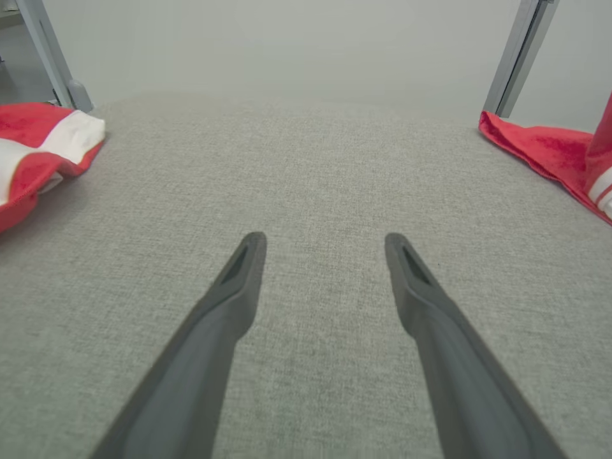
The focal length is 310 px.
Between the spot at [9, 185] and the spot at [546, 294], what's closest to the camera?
The spot at [546, 294]
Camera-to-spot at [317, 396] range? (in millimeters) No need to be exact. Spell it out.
One hundred thirty-four millimetres
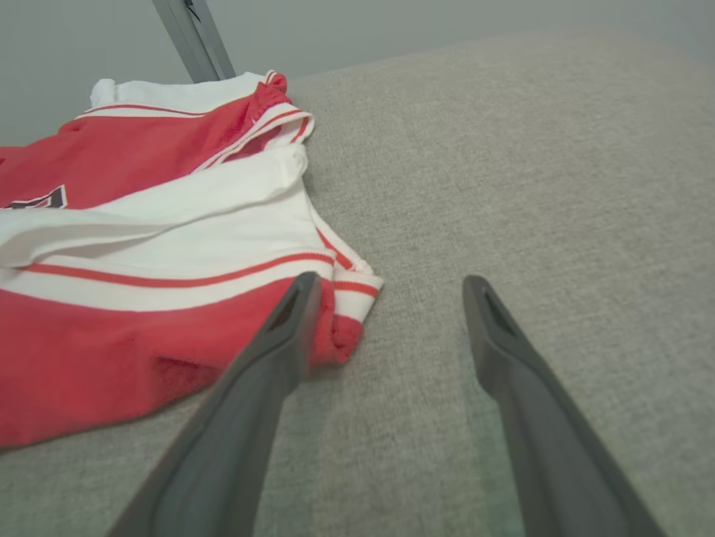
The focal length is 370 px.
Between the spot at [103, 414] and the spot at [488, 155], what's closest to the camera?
The spot at [103, 414]
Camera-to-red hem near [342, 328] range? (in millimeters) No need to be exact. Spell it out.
One hundred sixteen millimetres
